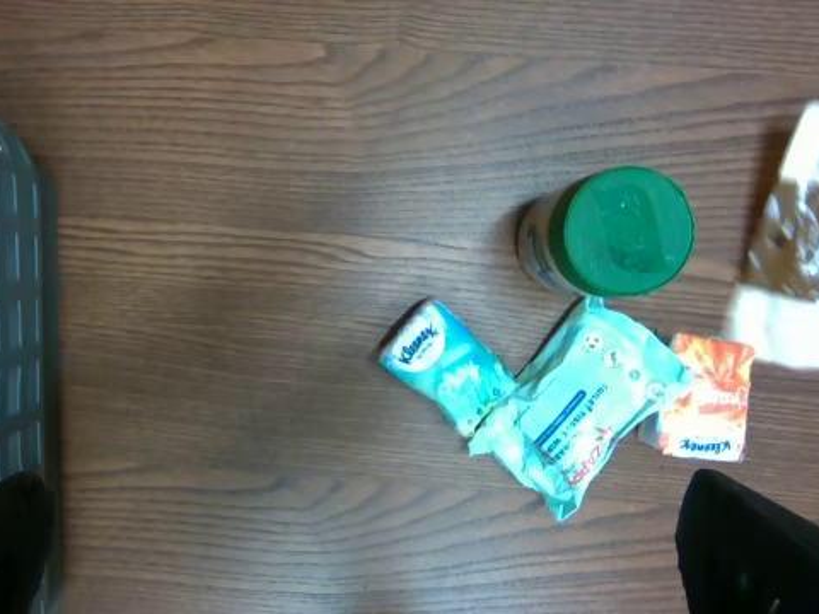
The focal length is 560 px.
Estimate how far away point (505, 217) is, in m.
0.357
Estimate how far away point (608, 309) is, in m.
0.358
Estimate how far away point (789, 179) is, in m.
0.341
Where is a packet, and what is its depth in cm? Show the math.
Pixel: (604, 376)
Edge pixels: (520, 480), (648, 329)
Span in pixels = √((648 - 520)² + (480 - 329)²) = 198 px
Physical span ≈ 12.0 cm
Distance from the camera = focal length · physical span / span in pixels = 560 · 12.0 / 198 = 33.9 cm
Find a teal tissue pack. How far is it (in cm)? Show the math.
Pixel: (434, 355)
Edge pixels: (403, 324), (490, 408)
Span in pixels = √((490 - 403)² + (408 - 324)²) = 121 px
Physical span ≈ 7.2 cm
Distance from the camera = focal length · physical span / span in pixels = 560 · 7.2 / 121 = 33.3 cm
